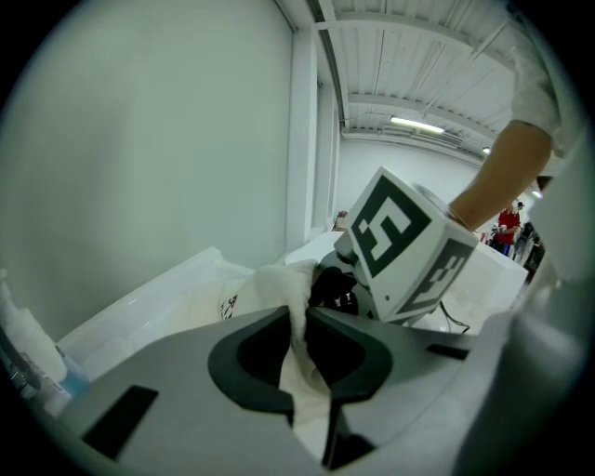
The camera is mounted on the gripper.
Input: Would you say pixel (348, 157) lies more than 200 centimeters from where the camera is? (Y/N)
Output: Y
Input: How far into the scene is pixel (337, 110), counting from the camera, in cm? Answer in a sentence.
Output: The depth of pixel (337, 110) is 230.7 centimeters.
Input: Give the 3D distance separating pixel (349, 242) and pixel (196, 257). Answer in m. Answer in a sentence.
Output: Pixel (349, 242) and pixel (196, 257) are 0.347 meters apart.
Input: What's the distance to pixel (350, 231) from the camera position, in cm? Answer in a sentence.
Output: In camera coordinates, pixel (350, 231) has a depth of 11.1 centimeters.
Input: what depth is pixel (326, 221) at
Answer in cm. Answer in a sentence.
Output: In this image, the depth of pixel (326, 221) is roughly 234.6 centimeters.
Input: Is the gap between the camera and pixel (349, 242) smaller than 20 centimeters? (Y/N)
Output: Y
